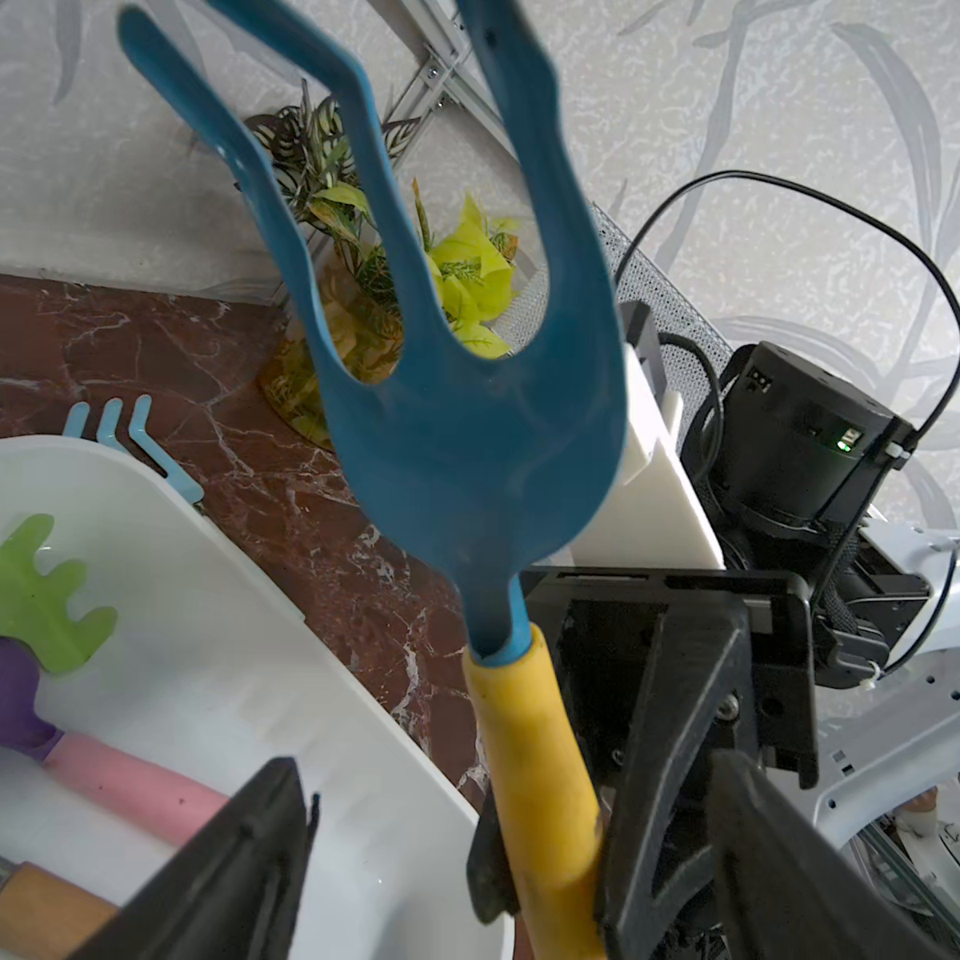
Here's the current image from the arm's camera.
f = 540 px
the wooden handle at pixel (42, 914) distance along gripper axis (cm): 4.9
gripper centering move for the wooden handle at pixel (42, 914) (cm): 17.6 to the left, then 14.3 down
